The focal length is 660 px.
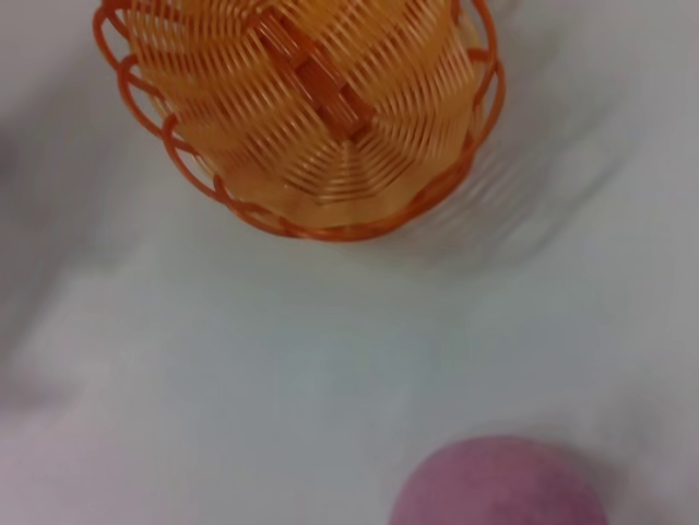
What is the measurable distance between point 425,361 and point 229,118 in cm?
12.3

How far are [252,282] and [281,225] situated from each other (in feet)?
0.143

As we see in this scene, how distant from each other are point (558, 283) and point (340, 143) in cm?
9.7

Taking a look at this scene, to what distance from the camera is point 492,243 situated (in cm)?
24.3

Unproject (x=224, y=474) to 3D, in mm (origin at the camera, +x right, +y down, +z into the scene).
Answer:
(-48, 77, 244)

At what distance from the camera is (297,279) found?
0.843ft

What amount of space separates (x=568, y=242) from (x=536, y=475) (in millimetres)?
88

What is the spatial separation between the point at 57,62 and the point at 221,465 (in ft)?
0.665

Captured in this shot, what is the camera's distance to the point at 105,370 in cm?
26.6

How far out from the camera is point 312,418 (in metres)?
0.241

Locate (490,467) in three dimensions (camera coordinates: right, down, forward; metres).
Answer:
(0.038, 0.057, 0.188)

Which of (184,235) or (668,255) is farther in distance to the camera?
(184,235)

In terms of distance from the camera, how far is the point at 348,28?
26.7 cm

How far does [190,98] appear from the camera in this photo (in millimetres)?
261

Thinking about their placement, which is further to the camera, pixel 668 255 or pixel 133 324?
pixel 133 324

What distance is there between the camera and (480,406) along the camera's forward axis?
229mm

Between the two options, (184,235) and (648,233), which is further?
(184,235)

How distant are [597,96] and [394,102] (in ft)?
0.247

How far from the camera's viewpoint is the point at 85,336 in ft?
0.893

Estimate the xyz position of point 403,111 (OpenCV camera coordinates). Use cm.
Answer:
(1.8, -5.8, 25.1)

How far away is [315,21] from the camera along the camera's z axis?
0.274 metres
